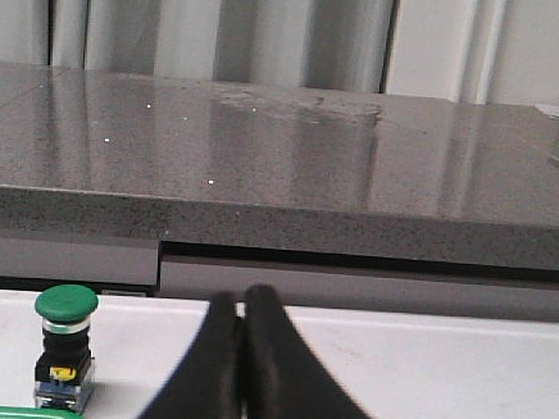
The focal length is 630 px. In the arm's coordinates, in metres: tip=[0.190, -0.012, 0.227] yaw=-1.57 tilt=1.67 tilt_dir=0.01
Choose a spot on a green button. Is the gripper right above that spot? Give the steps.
Green button: pixel (68, 301)
Where the gripper would land: below the image
Error right in the image ≈ -0.103 m
Error up in the image ≈ 0.257 m
Image right, in the arm's axes = (cos(yaw), sin(yaw)) = (cos(-1.57), sin(-1.57)) = (0.001, -1.000)
Image up, in the arm's axes = (-sin(yaw), cos(yaw)) = (1.000, 0.001)
Move = error right * image right + error up * image up = -0.103 * (0.001, -1.000) + 0.257 * (1.000, 0.001) = (0.257, 0.103) m
New position = tip + move = (0.190, -0.012) + (0.257, 0.103) = (0.447, 0.091) m
Distance to move = sqrt(0.257^2 + 0.103^2) = 0.277 m
Lined up (within 0.02 m)? 0.277 >= 0.02, so no
